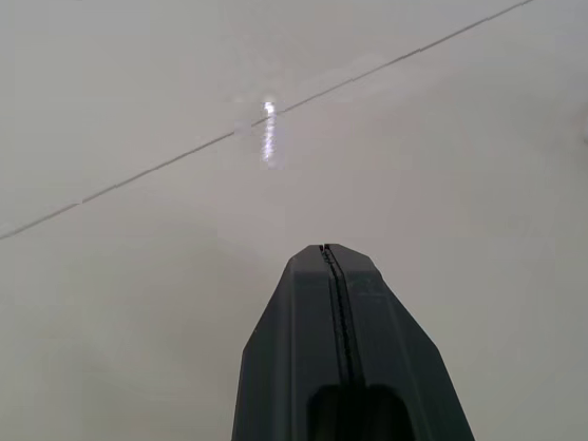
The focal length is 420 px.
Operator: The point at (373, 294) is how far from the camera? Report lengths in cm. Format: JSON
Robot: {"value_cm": 7.0}
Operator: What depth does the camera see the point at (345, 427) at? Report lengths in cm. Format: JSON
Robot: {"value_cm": 6.0}
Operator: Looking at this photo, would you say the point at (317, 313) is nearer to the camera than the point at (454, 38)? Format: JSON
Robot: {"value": true}
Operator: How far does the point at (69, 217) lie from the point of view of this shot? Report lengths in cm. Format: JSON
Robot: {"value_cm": 20.9}
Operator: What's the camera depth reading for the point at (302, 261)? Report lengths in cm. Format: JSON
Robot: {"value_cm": 8.3}
